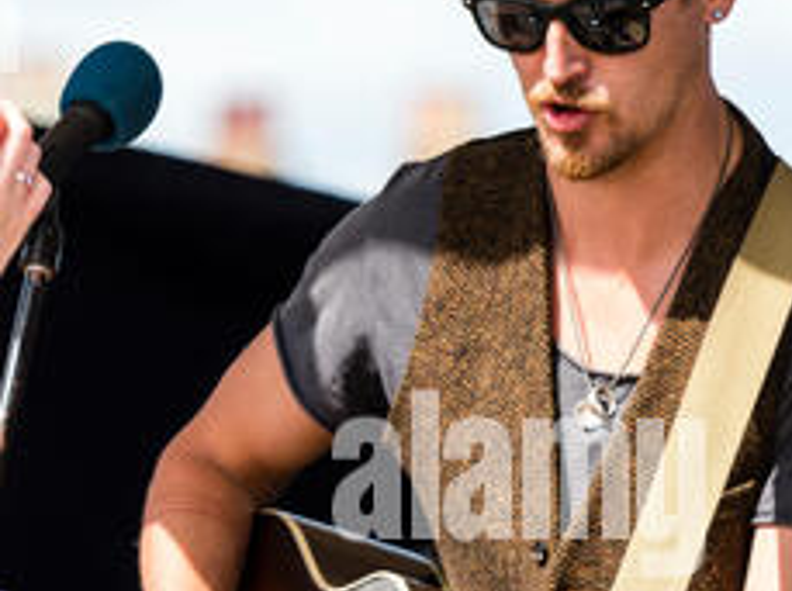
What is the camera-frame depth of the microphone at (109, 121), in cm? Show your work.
Edges: (40, 141), (162, 74)
True size across the line of sight ~ 15.5 cm
Apparent size = sqrt((162 - 40)**2 + (141 - 74)**2) = 139 px
Focal length ~ 5040 px
Distance from the camera = focal length * true size / apparent size = 5040 * 15.5 / 139 = 562.0 cm
